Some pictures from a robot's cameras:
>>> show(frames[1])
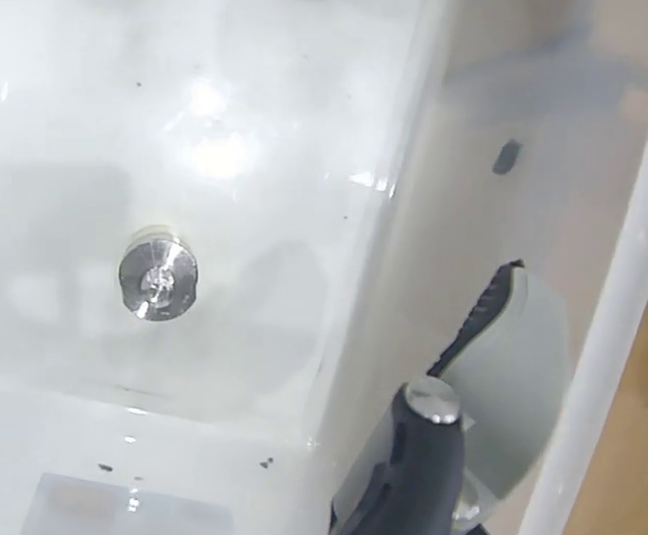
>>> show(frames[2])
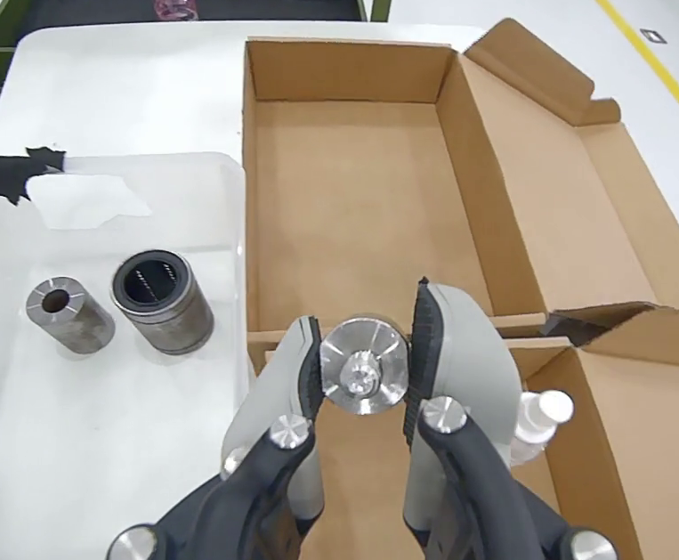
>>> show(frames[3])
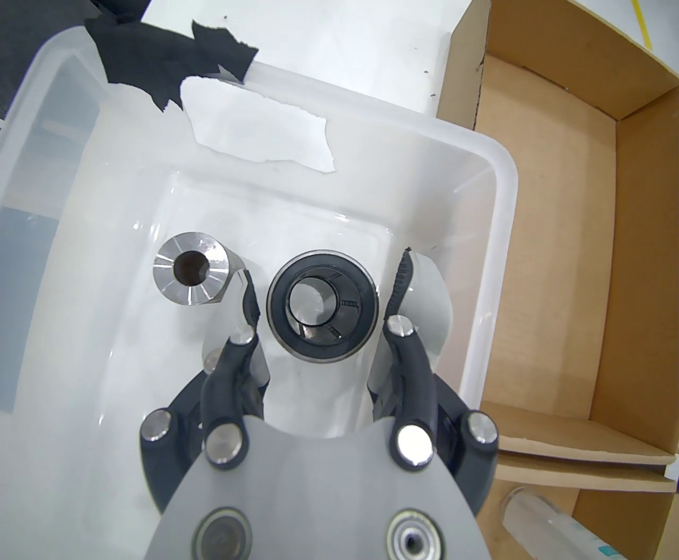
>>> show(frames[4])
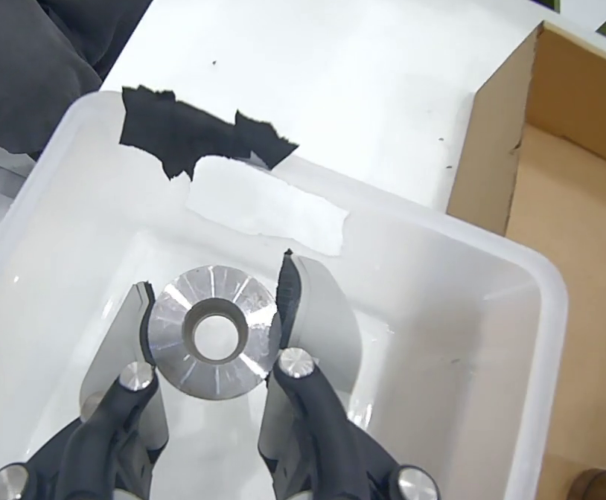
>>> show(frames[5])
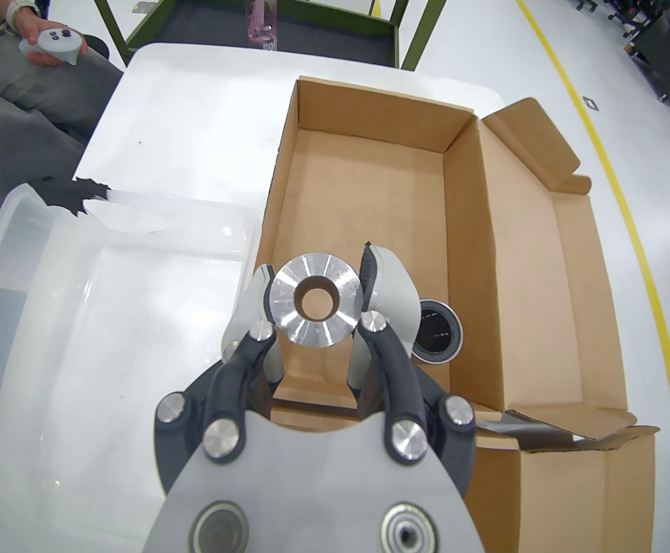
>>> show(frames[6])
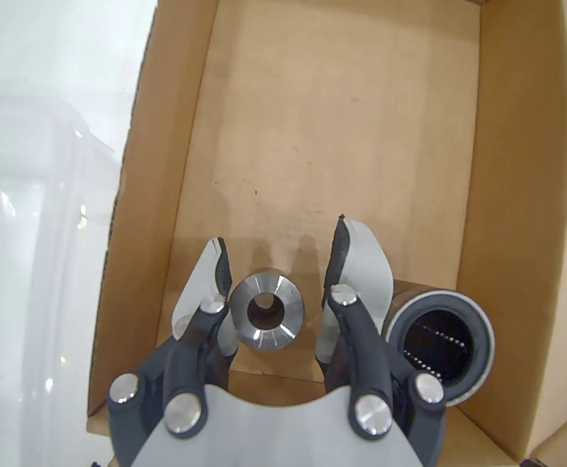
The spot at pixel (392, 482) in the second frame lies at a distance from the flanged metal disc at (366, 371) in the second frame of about 21.1 centimetres.
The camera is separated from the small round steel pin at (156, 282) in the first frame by 14.0 centimetres.
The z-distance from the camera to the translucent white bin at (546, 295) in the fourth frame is 14.3 centimetres.
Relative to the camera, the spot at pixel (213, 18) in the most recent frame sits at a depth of 17.8 centimetres.
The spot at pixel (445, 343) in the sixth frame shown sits 11.4 centimetres from the camera.
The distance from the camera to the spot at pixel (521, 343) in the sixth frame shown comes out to 12.3 centimetres.
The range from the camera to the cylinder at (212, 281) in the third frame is 12.9 centimetres.
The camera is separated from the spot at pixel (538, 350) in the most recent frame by 11.4 centimetres.
